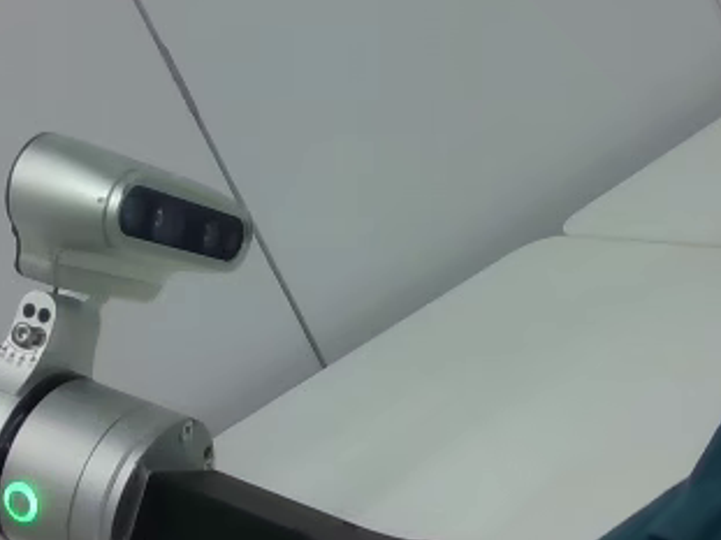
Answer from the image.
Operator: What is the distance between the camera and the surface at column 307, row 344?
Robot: 37.5 inches
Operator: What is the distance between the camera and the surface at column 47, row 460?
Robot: 17.8 inches
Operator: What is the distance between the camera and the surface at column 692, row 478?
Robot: 20.8 inches
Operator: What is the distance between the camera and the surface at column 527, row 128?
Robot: 38.8 inches
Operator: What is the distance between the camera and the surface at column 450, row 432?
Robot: 28.7 inches
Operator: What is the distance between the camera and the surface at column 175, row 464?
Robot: 18.2 inches
